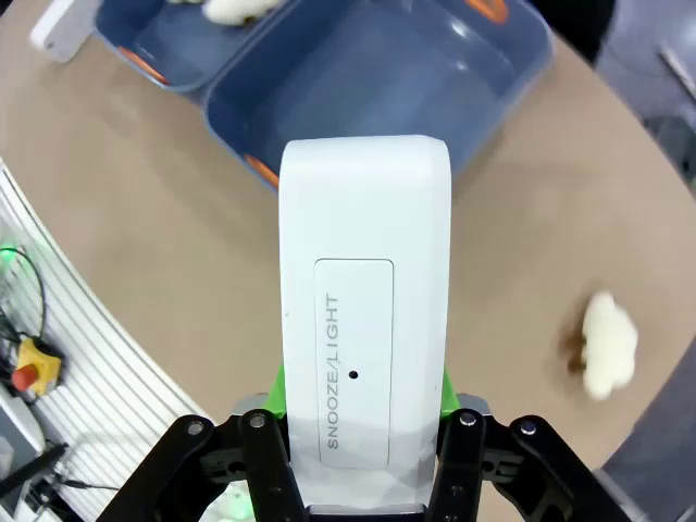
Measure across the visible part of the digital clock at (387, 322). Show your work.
Physical size ≈ 4.4 cm
Endpoints: (283, 322), (446, 322)
Apparent size = 446 - 283 = 163 px
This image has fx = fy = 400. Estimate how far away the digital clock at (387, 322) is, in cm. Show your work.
Depth = focal length × physical size / apparent size = 400 × 4.4 / 163 = 10.8 cm
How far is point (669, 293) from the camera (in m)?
0.371
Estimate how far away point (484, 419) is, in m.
0.104
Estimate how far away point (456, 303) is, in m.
0.383
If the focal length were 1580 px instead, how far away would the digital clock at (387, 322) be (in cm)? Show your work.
Depth = focal length × physical size / apparent size = 1580 × 4.4 / 163 = 42.7 cm
